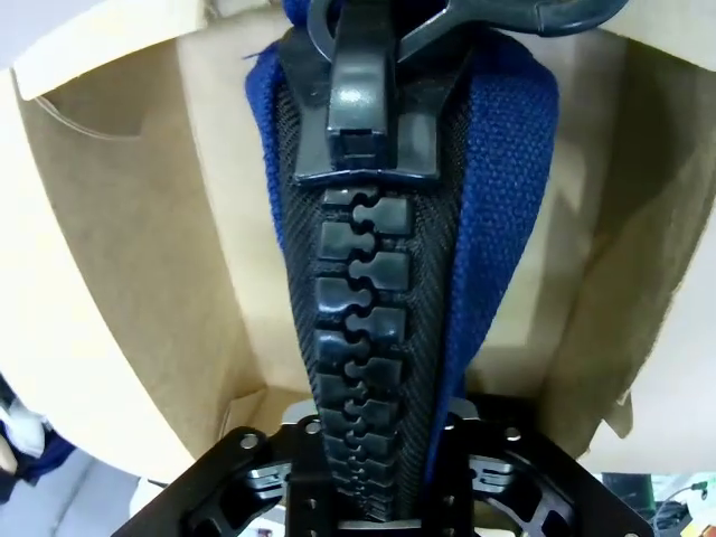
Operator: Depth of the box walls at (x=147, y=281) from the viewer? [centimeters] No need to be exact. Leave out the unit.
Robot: 16
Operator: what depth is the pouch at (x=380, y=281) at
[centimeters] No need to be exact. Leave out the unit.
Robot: 6
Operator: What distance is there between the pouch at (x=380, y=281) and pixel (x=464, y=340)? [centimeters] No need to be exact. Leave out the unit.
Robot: 2
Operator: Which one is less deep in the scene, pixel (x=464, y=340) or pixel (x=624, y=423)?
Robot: pixel (x=464, y=340)
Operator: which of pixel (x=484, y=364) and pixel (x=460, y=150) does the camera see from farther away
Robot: pixel (x=484, y=364)
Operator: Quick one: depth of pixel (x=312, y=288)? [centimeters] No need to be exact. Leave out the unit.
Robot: 7
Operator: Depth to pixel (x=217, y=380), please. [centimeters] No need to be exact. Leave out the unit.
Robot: 22
